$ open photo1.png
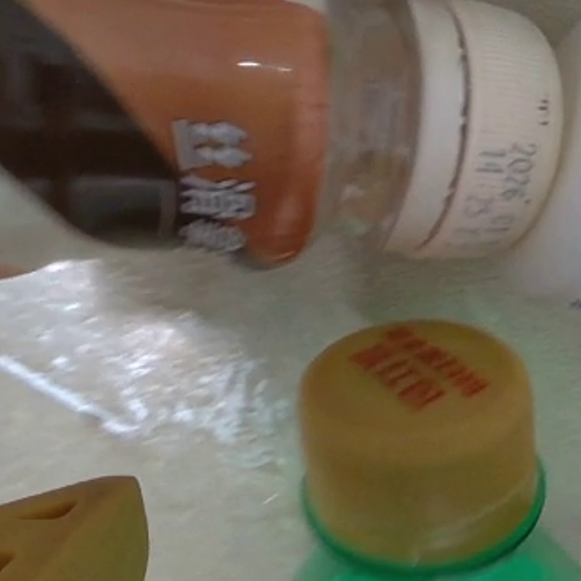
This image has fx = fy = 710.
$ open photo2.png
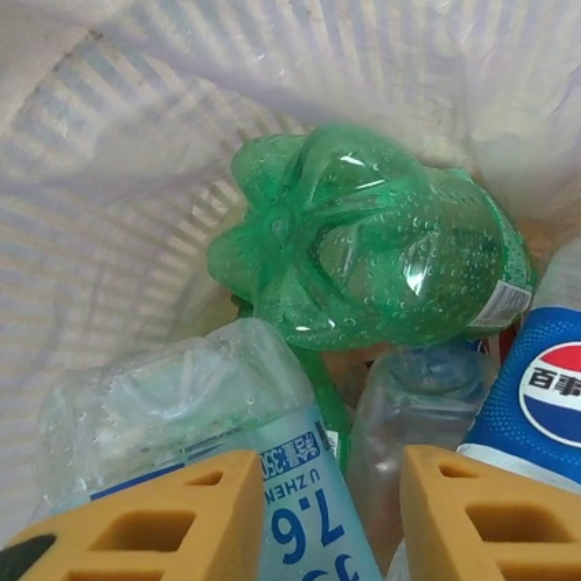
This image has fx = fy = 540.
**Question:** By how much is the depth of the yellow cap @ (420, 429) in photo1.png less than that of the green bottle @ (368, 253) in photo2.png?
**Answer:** 4.8 centimeters

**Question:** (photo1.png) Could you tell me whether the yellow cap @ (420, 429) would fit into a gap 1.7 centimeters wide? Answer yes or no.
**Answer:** no

